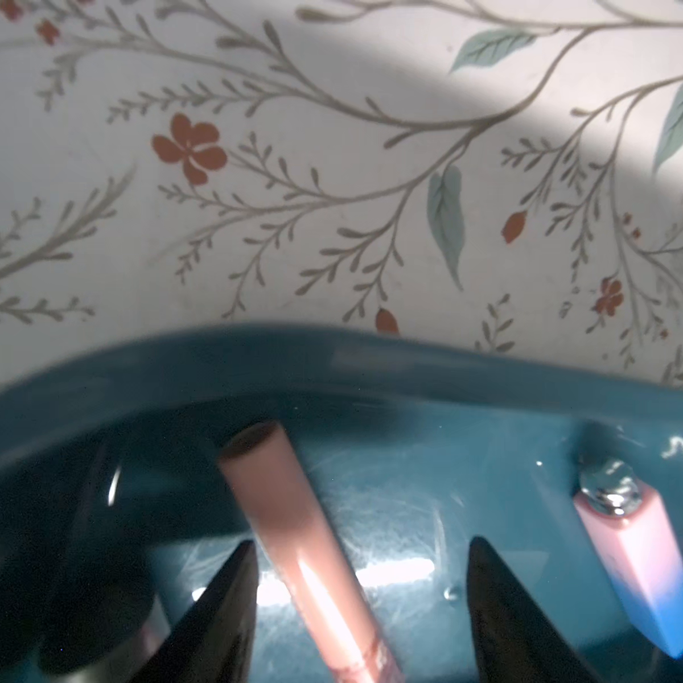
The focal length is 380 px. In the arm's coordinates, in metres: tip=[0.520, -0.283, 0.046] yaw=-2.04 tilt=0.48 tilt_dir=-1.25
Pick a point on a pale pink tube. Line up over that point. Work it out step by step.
Pale pink tube: at (274, 520)
Spot straight below the gripper: (342, 524)
Offset right in the picture ≈ -0.019 m
Offset up in the picture ≈ 0.011 m
Picture right, in the arm's axes = (cos(yaw), sin(yaw)) = (cos(-2.04), sin(-2.04)) = (-0.452, -0.892)
Picture up, in the arm's axes = (-sin(yaw), cos(yaw)) = (0.892, -0.452)
Move = offset right × picture right + offset up × picture up = -0.019 × (-0.452, -0.892) + 0.011 × (0.892, -0.452) = (0.018, 0.012) m
New position = tip + move = (0.520, -0.283) + (0.018, 0.012) = (0.538, -0.271) m
Length of the move = √(0.018² + 0.012²) = 0.022 m
Lined up to begin with (within 0.02 m)? 0.022 ≥ 0.02, so no
